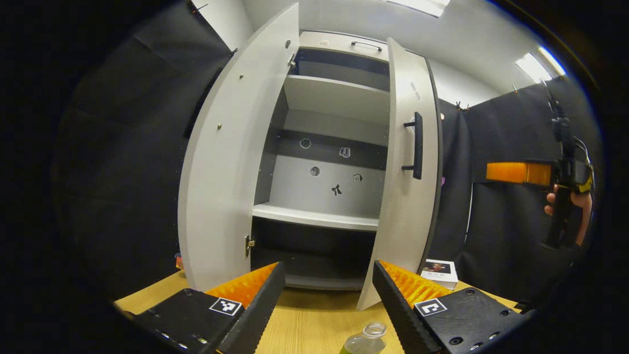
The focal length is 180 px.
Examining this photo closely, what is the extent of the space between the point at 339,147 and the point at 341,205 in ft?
0.824

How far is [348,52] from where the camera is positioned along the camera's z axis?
469 millimetres

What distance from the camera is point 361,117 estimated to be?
66.2 cm

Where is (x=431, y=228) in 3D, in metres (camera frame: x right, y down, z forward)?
(0.299, 0.150, 0.378)

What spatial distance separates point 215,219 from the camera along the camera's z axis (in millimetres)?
218

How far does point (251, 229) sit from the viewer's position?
1.301ft

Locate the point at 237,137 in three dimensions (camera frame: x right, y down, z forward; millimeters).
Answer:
(-122, -71, 261)

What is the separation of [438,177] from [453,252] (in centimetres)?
94.9

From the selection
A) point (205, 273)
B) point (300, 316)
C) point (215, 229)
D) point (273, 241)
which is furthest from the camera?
point (273, 241)

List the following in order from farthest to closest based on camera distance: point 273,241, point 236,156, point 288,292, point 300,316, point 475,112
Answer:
point 475,112 → point 273,241 → point 288,292 → point 300,316 → point 236,156

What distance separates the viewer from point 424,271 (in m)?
0.471

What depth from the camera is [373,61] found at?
1.587ft

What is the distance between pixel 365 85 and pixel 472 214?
3.535 ft

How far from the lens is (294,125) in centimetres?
68.5

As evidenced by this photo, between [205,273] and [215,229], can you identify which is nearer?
[205,273]

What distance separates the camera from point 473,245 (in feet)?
2.365

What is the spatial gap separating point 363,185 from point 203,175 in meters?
0.592

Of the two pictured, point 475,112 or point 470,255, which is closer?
point 470,255

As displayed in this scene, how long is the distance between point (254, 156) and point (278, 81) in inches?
9.03

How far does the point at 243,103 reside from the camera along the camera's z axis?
0.822ft

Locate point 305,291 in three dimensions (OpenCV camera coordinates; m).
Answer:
(-0.042, 0.433, 0.493)

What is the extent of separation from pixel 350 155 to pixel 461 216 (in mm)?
887
